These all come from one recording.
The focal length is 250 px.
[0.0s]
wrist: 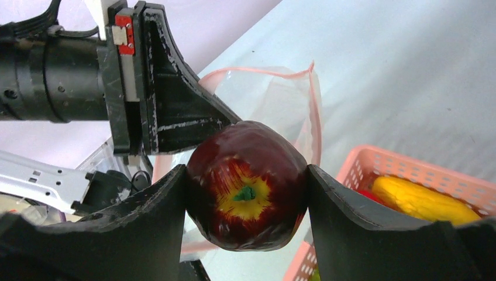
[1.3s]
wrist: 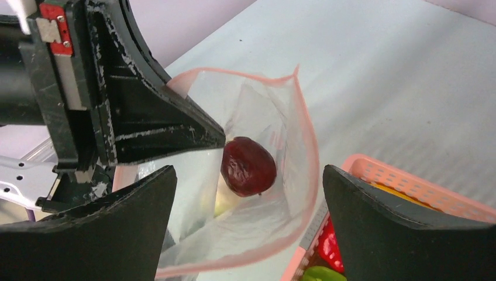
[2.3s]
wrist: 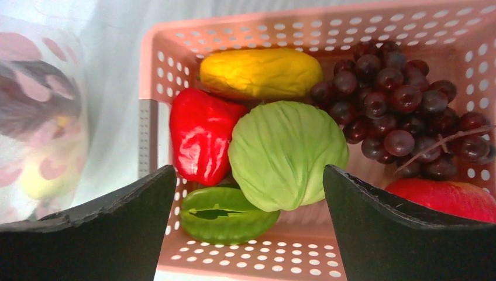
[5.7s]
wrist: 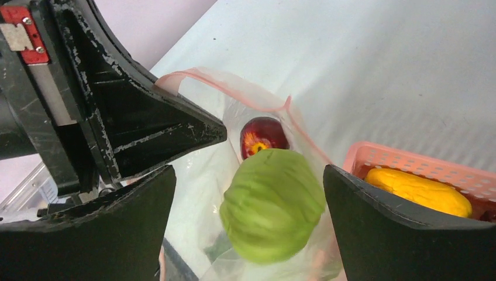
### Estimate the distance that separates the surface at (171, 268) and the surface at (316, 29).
The surface at (316, 29) lies at a distance from the surface at (171, 268) of about 52.7 centimeters.

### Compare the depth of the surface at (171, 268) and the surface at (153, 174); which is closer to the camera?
Checking the surface at (171, 268) against the surface at (153, 174), the one with less depth is the surface at (153, 174).

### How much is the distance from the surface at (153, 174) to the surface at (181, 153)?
The actual distance between the surface at (153, 174) and the surface at (181, 153) is close to 5.2 centimeters.

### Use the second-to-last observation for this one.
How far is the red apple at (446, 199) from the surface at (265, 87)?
The distance from the red apple at (446, 199) to the surface at (265, 87) is 16.4 centimeters.

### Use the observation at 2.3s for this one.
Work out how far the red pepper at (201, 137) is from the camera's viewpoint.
The red pepper at (201, 137) appears at a camera distance of 22.3 centimeters.

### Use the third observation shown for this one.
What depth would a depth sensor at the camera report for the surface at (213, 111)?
Measured from the camera, the surface at (213, 111) is 22.1 centimeters away.

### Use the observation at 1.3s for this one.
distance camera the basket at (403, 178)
The camera sees the basket at (403, 178) at a depth of 31.3 centimeters.

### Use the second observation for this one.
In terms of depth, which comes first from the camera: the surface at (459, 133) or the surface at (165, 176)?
Between the surface at (459, 133) and the surface at (165, 176), the one closer to the camera is the surface at (165, 176).

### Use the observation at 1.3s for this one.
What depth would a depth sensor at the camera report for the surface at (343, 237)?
Looking through the camera, the surface at (343, 237) is about 11.7 centimeters away.

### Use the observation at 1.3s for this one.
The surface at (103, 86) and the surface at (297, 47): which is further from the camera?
Of the surface at (103, 86) and the surface at (297, 47), the one farther from the camera is the surface at (297, 47).

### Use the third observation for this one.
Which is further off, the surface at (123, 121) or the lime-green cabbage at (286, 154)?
As for the surface at (123, 121) and the lime-green cabbage at (286, 154), the farther away is the surface at (123, 121).

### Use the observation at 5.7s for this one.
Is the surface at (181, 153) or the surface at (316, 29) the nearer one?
Looking at the surface at (181, 153) and the surface at (316, 29), what sits nearer the lens is the surface at (181, 153).

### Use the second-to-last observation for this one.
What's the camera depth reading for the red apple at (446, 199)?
The estimated depth of the red apple at (446, 199) from the camera is 17.4 centimeters.

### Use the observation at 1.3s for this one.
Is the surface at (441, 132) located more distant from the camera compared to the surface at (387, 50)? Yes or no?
no

